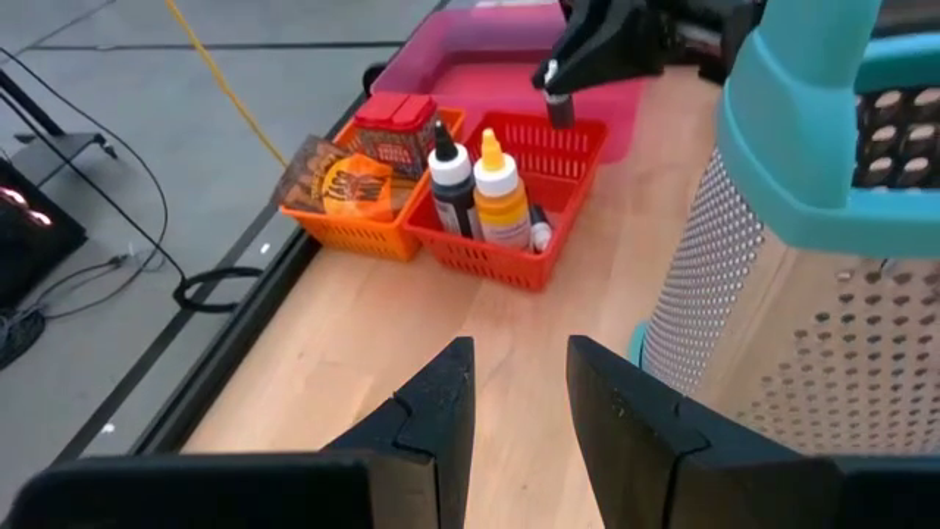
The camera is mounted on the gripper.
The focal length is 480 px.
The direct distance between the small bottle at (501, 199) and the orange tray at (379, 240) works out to 11.9 cm.
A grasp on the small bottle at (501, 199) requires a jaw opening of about 3.2 cm.
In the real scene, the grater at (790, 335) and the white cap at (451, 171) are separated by 21.4 cm, point to point.
